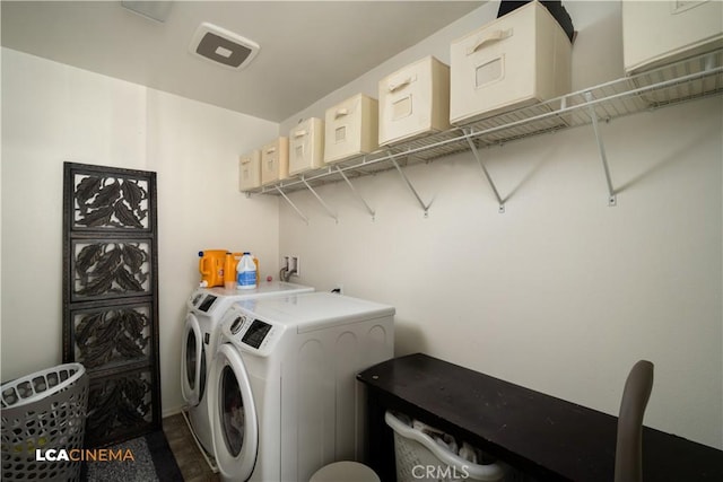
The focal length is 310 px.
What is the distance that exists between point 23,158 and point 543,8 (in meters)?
2.98

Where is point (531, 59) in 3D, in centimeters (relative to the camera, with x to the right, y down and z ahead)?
(56, -60, 103)

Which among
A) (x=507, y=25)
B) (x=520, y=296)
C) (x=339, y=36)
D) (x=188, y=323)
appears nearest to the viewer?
(x=507, y=25)

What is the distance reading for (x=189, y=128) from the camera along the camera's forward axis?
2672mm

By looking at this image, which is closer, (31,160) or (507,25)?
(507,25)

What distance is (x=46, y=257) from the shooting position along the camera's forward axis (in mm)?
2080

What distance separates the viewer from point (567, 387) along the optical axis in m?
1.30

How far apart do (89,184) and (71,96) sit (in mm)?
621

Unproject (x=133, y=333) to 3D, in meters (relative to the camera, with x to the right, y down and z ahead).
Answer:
(-1.68, 0.68, 2.30)

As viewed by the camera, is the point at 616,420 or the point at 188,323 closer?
the point at 616,420

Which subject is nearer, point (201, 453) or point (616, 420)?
point (616, 420)

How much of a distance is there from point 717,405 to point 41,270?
11.3ft

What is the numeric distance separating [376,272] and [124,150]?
6.96 feet

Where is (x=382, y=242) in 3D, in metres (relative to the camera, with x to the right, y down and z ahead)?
(0.14, 0.01, 2.10)

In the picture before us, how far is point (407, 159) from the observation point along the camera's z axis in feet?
6.08

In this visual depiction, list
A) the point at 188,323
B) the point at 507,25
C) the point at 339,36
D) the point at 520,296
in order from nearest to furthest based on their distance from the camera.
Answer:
the point at 507,25, the point at 520,296, the point at 339,36, the point at 188,323

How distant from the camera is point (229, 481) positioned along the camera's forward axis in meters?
1.52

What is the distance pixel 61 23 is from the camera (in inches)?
68.2

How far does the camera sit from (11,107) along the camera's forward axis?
1979 millimetres

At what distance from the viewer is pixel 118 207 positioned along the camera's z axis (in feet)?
7.48

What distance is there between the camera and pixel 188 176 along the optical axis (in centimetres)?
267

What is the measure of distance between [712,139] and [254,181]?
263 cm

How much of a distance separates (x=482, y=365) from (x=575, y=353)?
420 mm
